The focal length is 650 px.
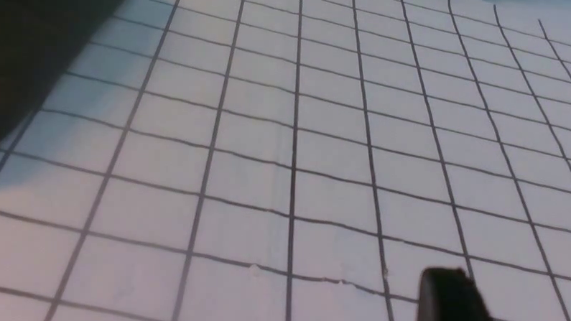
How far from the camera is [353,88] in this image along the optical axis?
451mm

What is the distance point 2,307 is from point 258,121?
185 millimetres

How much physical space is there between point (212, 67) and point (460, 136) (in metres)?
0.171

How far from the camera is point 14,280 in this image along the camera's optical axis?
27.3 centimetres

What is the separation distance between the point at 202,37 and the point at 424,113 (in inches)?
6.45

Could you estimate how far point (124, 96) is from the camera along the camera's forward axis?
0.386 m

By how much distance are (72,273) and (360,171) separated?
174 mm

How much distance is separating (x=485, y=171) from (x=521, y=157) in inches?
1.50

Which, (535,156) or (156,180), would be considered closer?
(156,180)

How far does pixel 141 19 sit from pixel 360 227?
0.730 ft

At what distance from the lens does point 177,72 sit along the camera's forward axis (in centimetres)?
41.7

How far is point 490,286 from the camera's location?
335 millimetres

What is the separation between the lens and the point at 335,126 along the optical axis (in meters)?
0.413

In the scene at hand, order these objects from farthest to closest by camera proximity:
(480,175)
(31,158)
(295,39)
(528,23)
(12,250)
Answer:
(528,23) → (295,39) → (480,175) → (31,158) → (12,250)

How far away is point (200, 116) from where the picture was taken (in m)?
0.388

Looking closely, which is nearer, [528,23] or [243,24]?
[243,24]

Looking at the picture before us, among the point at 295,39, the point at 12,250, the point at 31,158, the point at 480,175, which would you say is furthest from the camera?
the point at 295,39

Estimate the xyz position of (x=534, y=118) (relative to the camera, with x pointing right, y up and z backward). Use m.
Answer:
(0.182, 0.031, -0.477)

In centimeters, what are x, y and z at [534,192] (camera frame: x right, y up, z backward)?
(15.5, -2.0, -40.7)

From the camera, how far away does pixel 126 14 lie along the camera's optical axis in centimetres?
45.6

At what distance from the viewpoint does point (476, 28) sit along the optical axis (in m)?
0.576

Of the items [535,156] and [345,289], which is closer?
[345,289]

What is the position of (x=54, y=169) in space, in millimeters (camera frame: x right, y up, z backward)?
(-115, -5, -326)
